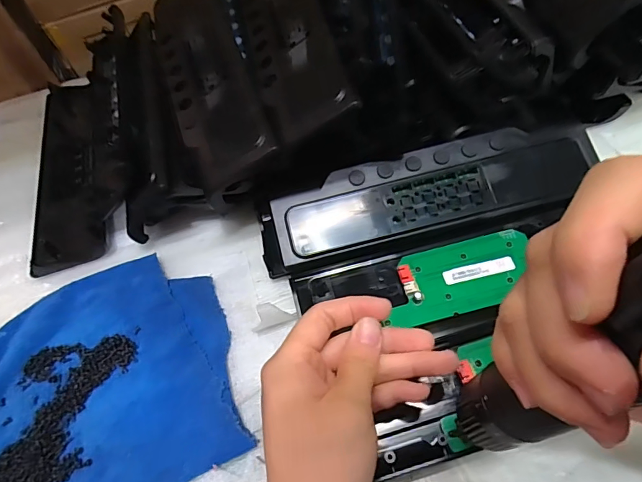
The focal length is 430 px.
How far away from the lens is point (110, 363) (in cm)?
29.5

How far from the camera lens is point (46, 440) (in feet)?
0.883

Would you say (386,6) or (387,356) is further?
(386,6)

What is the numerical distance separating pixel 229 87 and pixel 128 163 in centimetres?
9.2

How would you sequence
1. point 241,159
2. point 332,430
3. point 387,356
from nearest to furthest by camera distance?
point 332,430 < point 387,356 < point 241,159

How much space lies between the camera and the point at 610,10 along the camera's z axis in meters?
0.303

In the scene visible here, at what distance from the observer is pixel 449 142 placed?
1.063 ft

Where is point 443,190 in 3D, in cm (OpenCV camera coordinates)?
(8.9, -3.7, 31.3)

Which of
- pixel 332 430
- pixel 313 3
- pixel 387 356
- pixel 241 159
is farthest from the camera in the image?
pixel 313 3

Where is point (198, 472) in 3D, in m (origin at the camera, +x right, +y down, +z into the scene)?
(-0.073, 0.138, 0.255)

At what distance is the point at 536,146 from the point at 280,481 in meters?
0.280

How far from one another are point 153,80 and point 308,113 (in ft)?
0.535

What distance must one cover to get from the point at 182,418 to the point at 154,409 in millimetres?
21

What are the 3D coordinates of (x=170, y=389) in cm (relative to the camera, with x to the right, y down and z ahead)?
(-9.8, 9.6, 27.7)

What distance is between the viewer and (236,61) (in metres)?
0.325

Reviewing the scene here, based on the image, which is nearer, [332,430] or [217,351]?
[332,430]

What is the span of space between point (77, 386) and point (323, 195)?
0.214 m

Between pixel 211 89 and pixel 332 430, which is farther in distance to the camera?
pixel 211 89

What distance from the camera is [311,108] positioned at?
0.284 metres

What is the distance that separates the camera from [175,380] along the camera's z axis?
0.918ft

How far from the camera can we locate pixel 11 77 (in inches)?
40.45

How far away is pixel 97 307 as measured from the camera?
0.313 m

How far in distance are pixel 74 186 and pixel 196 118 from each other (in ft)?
0.649
